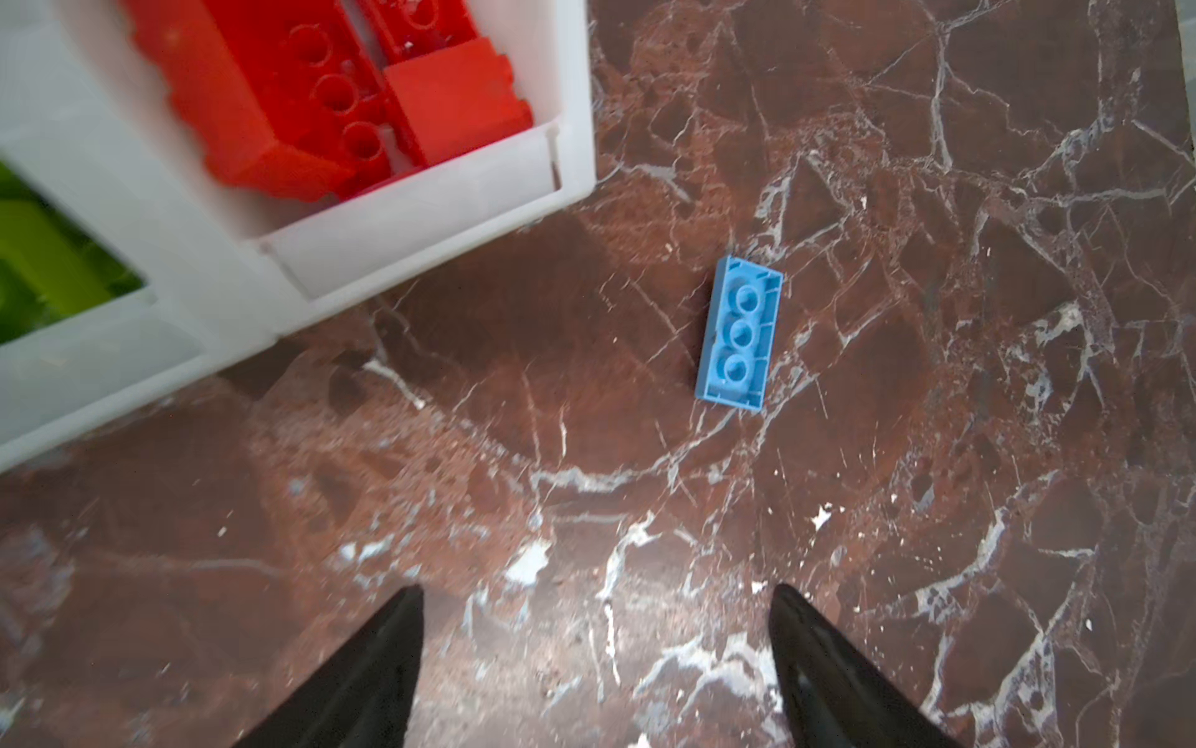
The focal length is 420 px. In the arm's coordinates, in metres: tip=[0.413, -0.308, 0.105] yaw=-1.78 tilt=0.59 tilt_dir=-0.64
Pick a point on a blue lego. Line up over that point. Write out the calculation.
Blue lego: at (741, 323)
Where the gripper would land: (533, 510)
Offset right in the image: about 0.098 m
Offset up in the image: about 0.080 m
Image right, in the arm's axes = (cos(yaw), sin(yaw)) = (cos(-1.78), sin(-1.78)) = (-0.208, -0.978)
Image up, in the arm's axes = (-sin(yaw), cos(yaw)) = (0.978, -0.208)
Move = offset right * image right + offset up * image up = 0.098 * (-0.208, -0.978) + 0.080 * (0.978, -0.208) = (0.058, -0.112) m
Goal = tip + move = (0.413, -0.308) + (0.058, -0.112) = (0.471, -0.420) m
Distance to move = sqrt(0.058^2 + (-0.112)^2) = 0.126 m
Lined up to begin with (within 0.02 m)? 0.126 >= 0.02, so no
